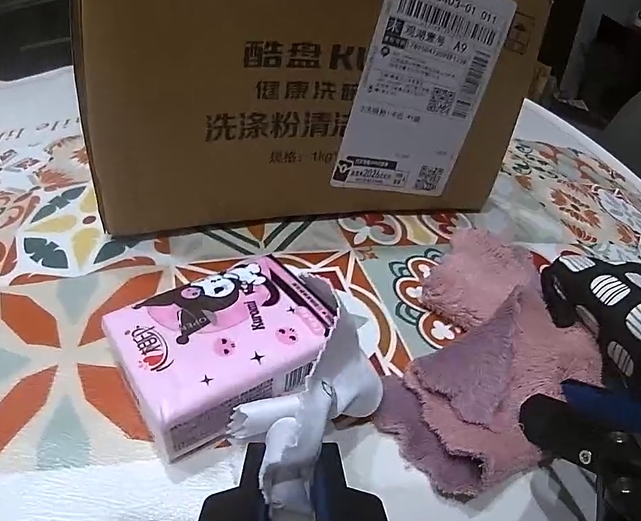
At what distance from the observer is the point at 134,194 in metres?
0.19

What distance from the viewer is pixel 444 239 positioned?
247 mm

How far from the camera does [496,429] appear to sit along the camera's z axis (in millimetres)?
137

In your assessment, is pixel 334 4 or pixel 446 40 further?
pixel 446 40

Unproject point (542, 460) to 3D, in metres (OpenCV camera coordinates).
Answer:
(0.085, 0.071, 0.139)

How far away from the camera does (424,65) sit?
0.646 ft

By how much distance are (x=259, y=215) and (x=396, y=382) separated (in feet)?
0.37

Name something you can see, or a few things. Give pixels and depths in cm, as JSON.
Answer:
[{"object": "tall cardboard box", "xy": [282, 93], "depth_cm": 18.5}, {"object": "pink tissue pack", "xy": [210, 350], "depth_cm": 12.5}, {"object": "crumpled white cloth", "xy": [352, 381], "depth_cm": 13.2}]

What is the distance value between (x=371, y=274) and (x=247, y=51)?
0.379 ft

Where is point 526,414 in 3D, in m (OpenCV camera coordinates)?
(0.072, 0.050, 0.134)

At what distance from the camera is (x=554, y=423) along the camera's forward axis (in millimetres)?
120

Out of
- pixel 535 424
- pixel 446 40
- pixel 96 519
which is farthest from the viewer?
pixel 446 40

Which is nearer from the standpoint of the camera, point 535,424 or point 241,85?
point 535,424

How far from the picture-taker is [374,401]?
13.7 cm

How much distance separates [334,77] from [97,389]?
0.528 feet

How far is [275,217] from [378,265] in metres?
0.06

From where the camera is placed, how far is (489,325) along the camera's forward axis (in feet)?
0.53

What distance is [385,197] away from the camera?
0.798ft
